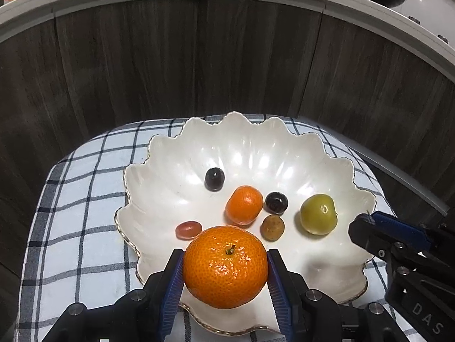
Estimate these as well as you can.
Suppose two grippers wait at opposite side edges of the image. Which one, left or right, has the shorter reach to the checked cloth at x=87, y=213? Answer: Left
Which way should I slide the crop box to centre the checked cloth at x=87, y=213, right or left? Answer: Left
